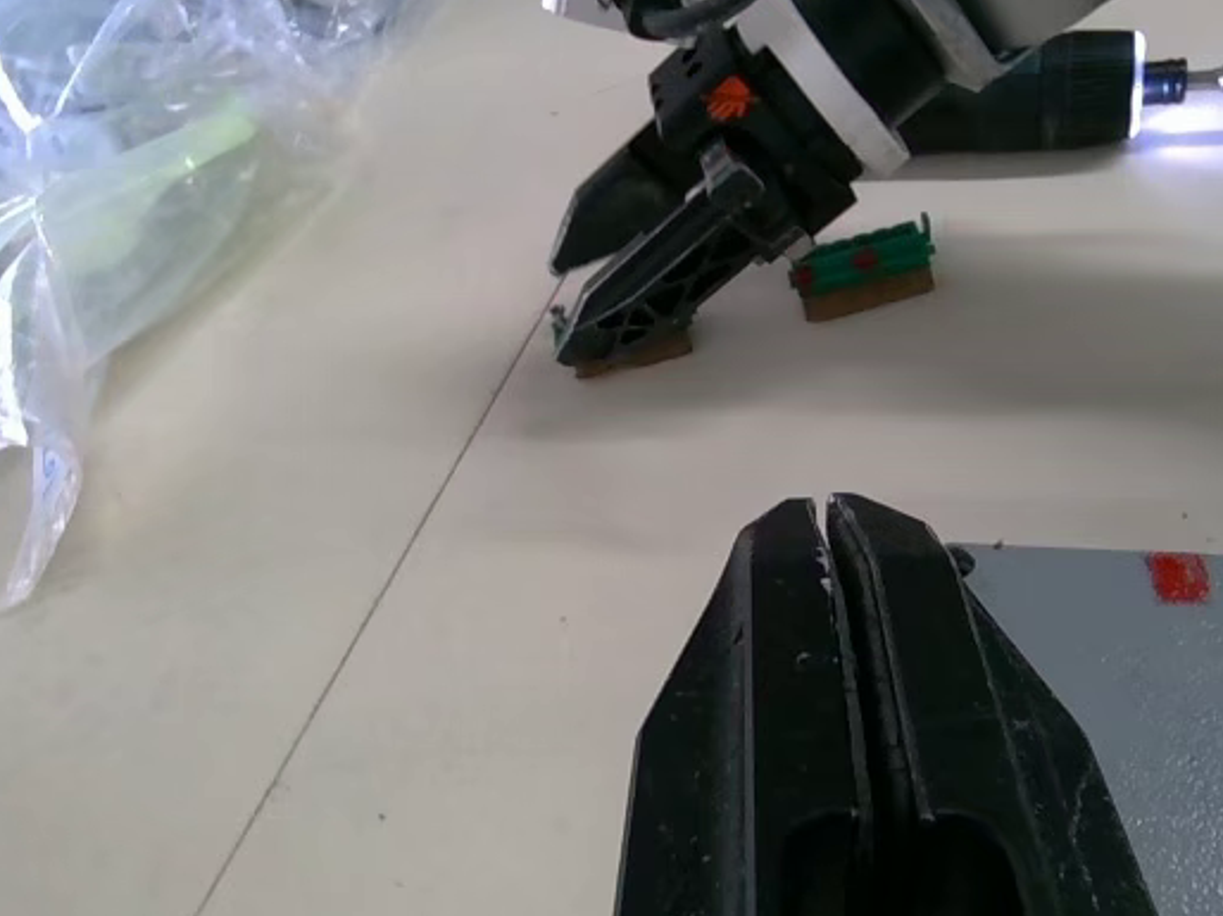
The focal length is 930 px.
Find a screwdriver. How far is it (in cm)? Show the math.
Pixel: (1076, 96)
Edges: (1124, 32), (1129, 136)
Size in the image = √((1129 - 1124)² + (136 - 32)²) = 104 px
Physical size ≈ 3.4 cm
Distance = focal length × physical size / size in the image = 930 × 3.4 / 104 = 30.4 cm
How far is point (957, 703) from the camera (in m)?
0.06
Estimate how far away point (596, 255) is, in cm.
29.5
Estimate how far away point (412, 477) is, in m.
0.29
